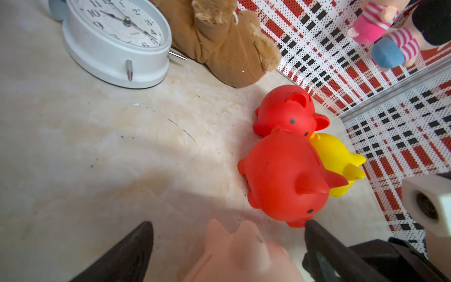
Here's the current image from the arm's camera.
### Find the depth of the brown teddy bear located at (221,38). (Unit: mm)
From the look of it, the brown teddy bear located at (221,38) is 242mm from the camera.

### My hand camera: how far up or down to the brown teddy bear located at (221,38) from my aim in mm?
In the gripper frame, the vertical correction needed to align with the brown teddy bear located at (221,38) is 107mm up.

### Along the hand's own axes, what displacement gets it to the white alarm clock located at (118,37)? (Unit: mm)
In the end effector's own frame, reaching the white alarm clock located at (118,37) takes a move of 124mm left, 103mm up and 146mm forward.

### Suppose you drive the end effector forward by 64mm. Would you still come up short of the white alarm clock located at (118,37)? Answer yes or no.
yes

